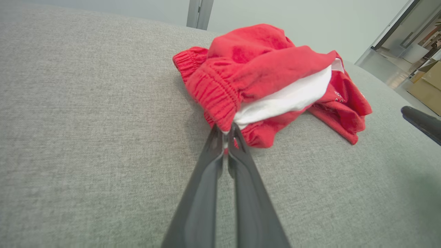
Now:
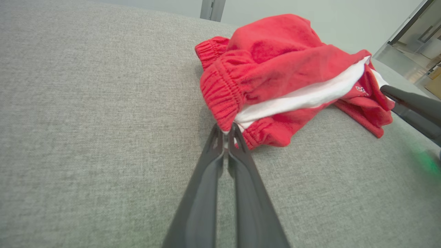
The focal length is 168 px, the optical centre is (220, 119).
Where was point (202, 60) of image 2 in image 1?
[181, 70]
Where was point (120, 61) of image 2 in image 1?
[95, 72]
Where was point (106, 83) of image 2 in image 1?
[78, 96]
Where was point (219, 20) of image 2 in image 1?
[206, 26]
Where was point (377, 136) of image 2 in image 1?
[352, 143]
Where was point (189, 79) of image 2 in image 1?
[165, 89]
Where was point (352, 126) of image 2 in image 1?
[327, 134]
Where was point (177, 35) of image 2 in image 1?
[157, 44]
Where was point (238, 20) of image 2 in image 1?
[225, 26]
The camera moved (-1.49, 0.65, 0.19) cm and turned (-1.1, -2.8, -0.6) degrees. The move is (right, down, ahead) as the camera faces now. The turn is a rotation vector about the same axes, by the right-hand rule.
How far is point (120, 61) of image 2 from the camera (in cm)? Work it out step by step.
In image 1: (95, 72)
Lens distortion: too large to triangulate
Depth ≈ 15.1 cm
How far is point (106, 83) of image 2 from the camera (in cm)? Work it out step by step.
In image 1: (78, 96)
Lens distortion: too large to triangulate
Depth ≈ 13.1 cm
